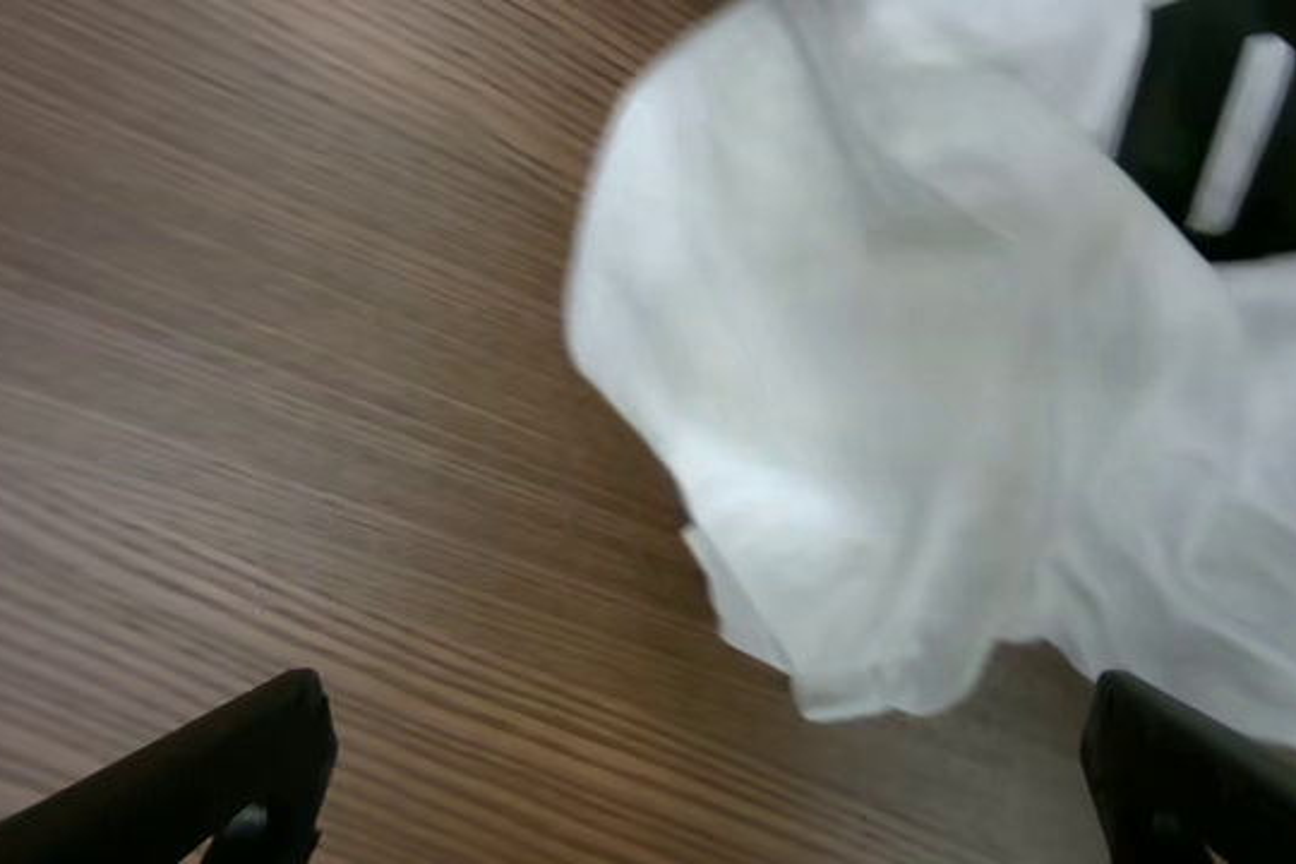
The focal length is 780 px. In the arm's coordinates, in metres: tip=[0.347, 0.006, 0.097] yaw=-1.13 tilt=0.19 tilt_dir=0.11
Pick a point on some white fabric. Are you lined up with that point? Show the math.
White fabric: pixel (1014, 430)
Going straight down, the gripper lands at: (684, 452)
Gap right in the picture ≈ 0.086 m
Gap up in the picture ≈ 0.004 m
Picture right, in the arm's axes = (cos(yaw), sin(yaw)) = (cos(-1.13), sin(-1.13)) = (0.427, -0.904)
Picture up, in the arm's axes = (-sin(yaw), cos(yaw)) = (0.904, 0.427)
Move = gap right × picture right + gap up × picture up = 0.086 × (0.427, -0.904) + 0.004 × (0.904, 0.427) = (0.040, -0.076) m
New position = tip + move = (0.347, 0.006) + (0.040, -0.076) = (0.387, -0.070) m
Length of the move = √(0.040² + (-0.076)²) = 0.086 m
Lined up (within 0.02 m)? 0.086 ≥ 0.02, so no
